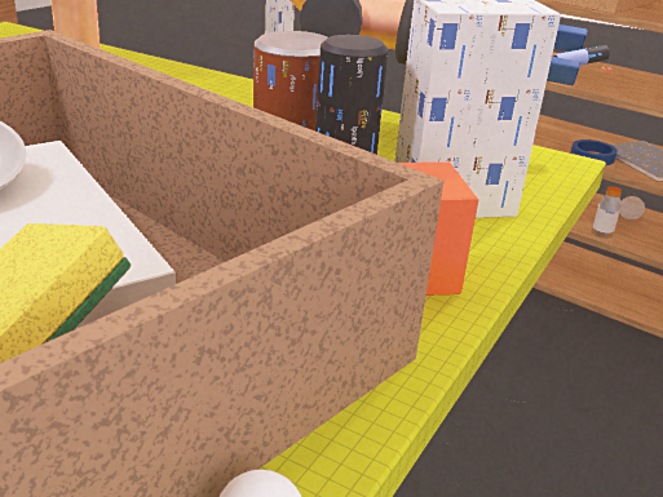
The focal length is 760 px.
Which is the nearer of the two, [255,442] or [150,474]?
[150,474]

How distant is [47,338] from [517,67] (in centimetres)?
40.6

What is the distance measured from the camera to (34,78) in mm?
625

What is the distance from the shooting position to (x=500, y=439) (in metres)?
1.439

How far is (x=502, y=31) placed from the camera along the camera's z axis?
56.8 cm

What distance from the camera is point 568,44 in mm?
756

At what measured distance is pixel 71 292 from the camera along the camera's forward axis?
1.130 ft

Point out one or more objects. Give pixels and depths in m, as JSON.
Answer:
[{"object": "box", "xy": [477, 91], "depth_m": 0.588}, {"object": "battery", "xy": [587, 54], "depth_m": 0.734}]

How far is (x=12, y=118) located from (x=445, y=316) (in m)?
0.391

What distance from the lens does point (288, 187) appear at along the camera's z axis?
0.477 metres

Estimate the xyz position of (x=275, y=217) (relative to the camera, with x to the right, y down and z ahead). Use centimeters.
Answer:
(-3.6, -2.0, 49.5)

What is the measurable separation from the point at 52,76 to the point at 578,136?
1523 millimetres

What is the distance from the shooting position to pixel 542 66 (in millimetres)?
588

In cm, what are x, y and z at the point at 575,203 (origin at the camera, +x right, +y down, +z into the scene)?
(21.4, -4.0, 68.6)

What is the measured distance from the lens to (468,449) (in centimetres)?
140.8

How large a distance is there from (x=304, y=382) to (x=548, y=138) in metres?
1.616
